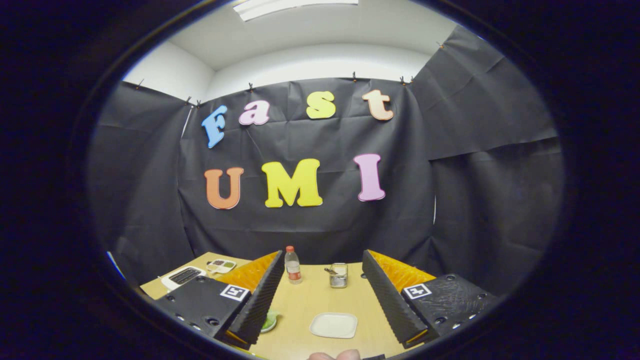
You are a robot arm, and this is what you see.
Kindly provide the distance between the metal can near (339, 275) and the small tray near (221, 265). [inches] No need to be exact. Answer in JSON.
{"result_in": 26}
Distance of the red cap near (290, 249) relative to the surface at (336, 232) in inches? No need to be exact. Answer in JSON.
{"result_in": 15}
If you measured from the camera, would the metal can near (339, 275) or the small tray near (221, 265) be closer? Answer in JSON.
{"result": "metal can"}
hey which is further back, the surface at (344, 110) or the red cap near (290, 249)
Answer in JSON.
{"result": "surface at (344, 110)"}
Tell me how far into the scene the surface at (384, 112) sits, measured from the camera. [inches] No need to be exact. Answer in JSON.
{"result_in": 36}
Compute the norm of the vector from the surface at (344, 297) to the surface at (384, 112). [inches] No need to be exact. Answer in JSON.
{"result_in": 47}
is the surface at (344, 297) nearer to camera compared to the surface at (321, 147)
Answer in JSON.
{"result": true}
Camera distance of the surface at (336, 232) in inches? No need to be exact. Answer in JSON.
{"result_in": 36}
